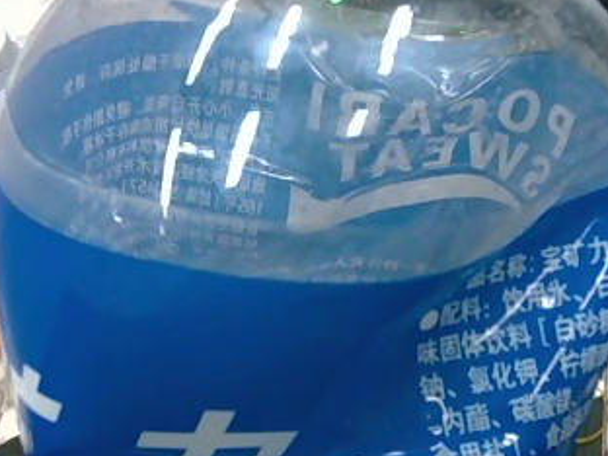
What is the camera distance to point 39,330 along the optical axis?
2.56 inches

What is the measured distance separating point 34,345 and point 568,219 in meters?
0.049

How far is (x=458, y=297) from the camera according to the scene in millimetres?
67

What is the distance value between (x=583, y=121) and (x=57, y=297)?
5.1 cm

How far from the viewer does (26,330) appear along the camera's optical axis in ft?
0.216

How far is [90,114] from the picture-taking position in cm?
7.0

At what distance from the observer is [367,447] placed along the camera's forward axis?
6.3 cm

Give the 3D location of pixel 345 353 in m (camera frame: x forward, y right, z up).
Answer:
(0.064, 0.004, -0.011)

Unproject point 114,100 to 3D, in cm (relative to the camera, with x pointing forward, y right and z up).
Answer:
(7.1, -1.7, 1.2)

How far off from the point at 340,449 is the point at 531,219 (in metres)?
0.027

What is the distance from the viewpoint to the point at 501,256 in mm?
69

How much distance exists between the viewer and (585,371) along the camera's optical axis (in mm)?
68

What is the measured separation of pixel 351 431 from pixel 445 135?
2.9 centimetres

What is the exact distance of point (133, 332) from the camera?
0.062 meters

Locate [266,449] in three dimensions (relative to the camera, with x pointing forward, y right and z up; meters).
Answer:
(0.064, -0.003, -0.019)

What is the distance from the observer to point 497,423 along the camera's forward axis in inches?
2.52
